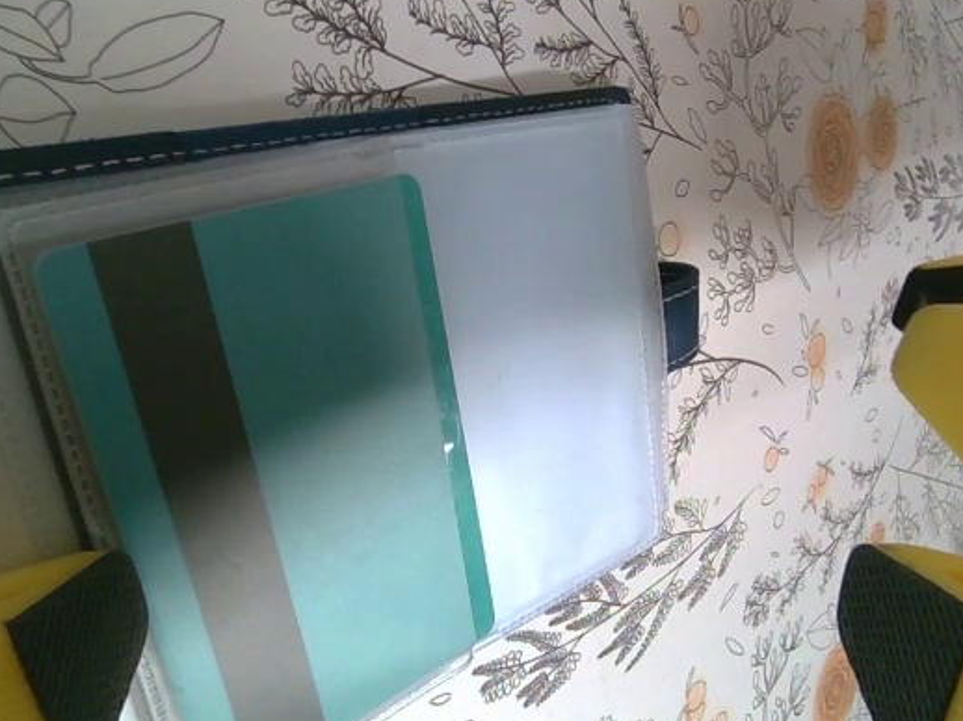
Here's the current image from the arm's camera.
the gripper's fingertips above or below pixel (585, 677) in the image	above
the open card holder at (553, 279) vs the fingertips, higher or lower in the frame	higher
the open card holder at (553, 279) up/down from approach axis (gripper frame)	up by 0.7 in
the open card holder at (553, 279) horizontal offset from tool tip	right by 0.5 in
